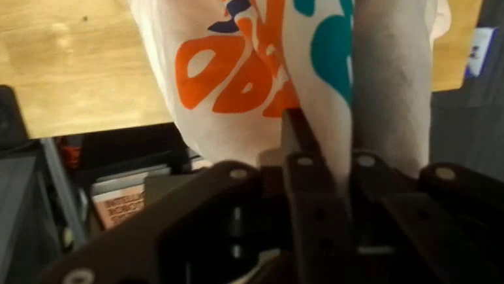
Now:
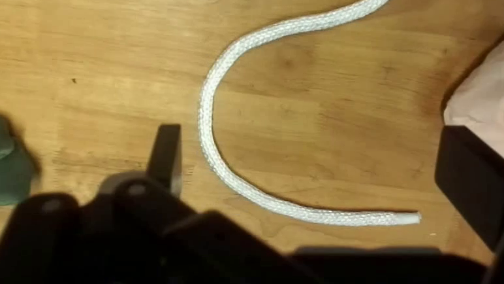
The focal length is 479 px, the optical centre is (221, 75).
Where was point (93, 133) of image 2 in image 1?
out of view
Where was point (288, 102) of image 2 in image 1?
out of view
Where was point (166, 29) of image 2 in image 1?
out of view
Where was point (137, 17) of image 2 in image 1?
out of view
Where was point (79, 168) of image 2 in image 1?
out of view
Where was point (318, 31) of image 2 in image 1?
out of view
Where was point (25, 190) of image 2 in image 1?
out of view
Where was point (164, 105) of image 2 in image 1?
out of view
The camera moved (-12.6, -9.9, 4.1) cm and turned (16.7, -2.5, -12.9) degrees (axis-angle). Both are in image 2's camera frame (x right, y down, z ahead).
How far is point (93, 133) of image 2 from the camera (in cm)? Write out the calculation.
Match in image 1: out of view, so can't triangulate
Depth by eye ~ 45.9 cm
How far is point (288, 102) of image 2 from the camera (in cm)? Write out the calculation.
Match in image 1: out of view, so can't triangulate
Depth by eye ~ 44.5 cm
